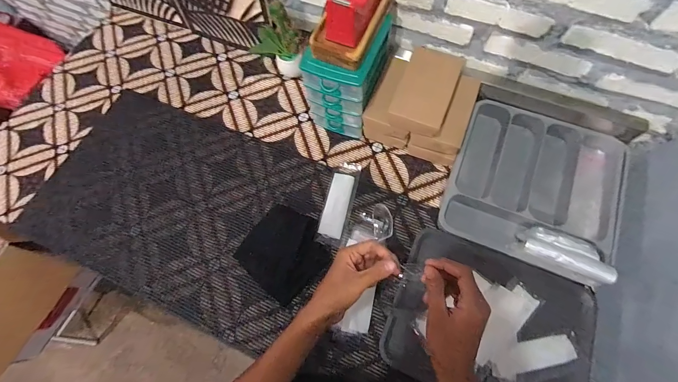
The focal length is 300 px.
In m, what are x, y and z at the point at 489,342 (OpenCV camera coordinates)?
(0.282, 0.284, 0.554)

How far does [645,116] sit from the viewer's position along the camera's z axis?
601mm

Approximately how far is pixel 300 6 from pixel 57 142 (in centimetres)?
71.0

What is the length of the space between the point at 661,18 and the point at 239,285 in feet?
2.894

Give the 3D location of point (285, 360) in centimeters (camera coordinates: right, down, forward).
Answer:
(-6.8, 21.4, 37.4)

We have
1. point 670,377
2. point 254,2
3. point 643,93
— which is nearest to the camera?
point 670,377

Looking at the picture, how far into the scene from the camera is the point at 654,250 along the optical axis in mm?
597

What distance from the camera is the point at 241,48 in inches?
33.98

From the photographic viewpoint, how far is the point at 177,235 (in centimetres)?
67.6

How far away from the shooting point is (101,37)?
2.923 feet

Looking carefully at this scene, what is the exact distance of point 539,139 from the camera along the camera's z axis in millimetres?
667

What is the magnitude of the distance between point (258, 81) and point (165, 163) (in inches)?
12.74

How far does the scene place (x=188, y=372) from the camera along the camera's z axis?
4.186ft

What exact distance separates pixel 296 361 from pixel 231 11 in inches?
31.92

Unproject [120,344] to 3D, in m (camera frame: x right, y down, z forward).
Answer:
(-0.992, 0.695, 1.344)

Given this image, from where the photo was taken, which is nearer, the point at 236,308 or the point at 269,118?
the point at 236,308

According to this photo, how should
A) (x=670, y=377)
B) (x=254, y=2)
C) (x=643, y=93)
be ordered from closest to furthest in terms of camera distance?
1. (x=670, y=377)
2. (x=643, y=93)
3. (x=254, y=2)

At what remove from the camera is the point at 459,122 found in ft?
2.244

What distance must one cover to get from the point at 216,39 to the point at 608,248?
3.585 feet

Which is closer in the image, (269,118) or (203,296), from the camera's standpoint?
(203,296)

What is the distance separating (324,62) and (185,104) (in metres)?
0.454

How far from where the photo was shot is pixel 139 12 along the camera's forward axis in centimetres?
91.1

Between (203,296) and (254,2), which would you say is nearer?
(203,296)
